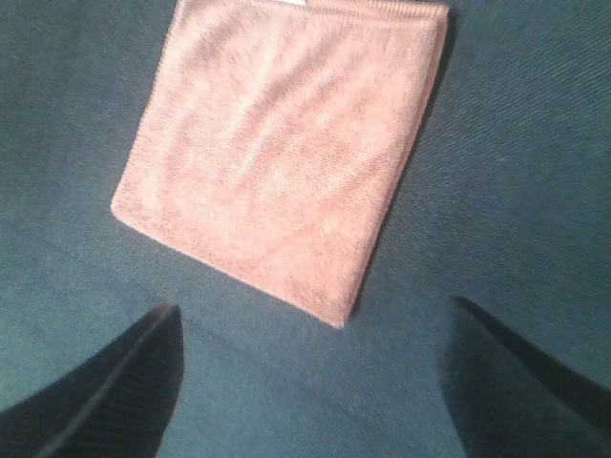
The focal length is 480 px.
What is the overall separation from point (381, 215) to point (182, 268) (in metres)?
0.135

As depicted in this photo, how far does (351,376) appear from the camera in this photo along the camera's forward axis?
259mm

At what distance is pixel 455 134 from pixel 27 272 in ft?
1.047

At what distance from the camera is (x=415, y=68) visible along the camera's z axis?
0.778 feet

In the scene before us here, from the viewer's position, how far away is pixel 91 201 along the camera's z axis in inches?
13.22

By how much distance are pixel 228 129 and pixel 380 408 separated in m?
0.178

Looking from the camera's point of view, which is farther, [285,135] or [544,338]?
[285,135]

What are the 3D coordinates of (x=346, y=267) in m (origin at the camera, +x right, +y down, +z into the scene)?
(0.021, 0.029, 0.253)

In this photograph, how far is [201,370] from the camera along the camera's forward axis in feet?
0.977

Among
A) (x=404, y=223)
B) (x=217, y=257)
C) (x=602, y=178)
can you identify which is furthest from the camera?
(x=217, y=257)

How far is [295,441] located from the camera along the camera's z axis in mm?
272

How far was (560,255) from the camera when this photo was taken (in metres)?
0.222

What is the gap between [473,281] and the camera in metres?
0.236

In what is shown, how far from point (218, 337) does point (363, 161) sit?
5.50 inches

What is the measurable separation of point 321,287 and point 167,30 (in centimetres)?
19.4

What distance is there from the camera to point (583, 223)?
0.218m

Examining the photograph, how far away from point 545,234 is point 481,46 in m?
0.096

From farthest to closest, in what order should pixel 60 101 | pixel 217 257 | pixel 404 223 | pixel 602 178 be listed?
pixel 60 101 → pixel 217 257 → pixel 404 223 → pixel 602 178

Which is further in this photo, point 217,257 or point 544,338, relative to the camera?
point 217,257

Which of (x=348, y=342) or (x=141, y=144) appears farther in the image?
(x=141, y=144)

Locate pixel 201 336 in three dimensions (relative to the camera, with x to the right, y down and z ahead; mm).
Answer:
(-65, 77, 298)

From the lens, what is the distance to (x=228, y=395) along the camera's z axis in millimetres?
290

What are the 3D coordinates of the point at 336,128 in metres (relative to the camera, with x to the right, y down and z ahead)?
(0.017, -0.046, 0.258)
